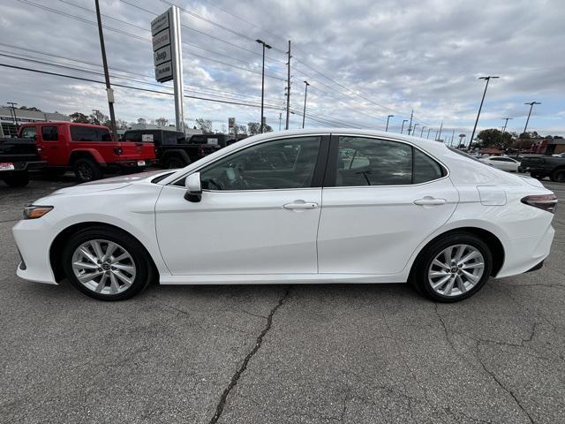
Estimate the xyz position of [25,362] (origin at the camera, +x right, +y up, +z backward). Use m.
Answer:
(-1.75, -1.02, -2.00)

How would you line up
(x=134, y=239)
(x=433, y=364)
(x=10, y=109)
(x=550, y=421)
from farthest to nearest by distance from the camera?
1. (x=10, y=109)
2. (x=134, y=239)
3. (x=433, y=364)
4. (x=550, y=421)

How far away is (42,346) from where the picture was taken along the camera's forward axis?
2.16 metres

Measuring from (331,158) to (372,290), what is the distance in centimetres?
143

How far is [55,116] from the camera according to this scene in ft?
227

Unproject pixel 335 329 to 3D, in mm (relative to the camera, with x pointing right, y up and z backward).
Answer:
(427, -958, -2396)

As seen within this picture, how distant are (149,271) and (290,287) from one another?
1363 millimetres

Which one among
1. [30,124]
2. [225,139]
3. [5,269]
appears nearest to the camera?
[5,269]

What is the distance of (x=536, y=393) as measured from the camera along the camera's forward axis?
5.99 feet

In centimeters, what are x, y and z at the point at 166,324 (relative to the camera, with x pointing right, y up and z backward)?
(-96, -93, -243)

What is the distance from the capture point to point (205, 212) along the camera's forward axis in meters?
2.46

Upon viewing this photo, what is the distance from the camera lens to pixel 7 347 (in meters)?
2.14

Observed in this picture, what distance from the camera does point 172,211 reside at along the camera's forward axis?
248 cm

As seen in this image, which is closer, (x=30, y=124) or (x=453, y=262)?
(x=453, y=262)

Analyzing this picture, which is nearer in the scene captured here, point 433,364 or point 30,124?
point 433,364

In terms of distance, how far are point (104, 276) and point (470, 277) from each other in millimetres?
3351

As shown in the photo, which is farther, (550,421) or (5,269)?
(5,269)

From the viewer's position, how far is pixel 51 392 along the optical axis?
1.78m

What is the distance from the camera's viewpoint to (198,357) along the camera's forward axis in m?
2.09

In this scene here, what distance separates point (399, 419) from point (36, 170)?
32.8ft

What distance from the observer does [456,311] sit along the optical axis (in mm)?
2672

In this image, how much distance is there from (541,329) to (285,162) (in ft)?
8.41

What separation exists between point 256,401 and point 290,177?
5.44 ft
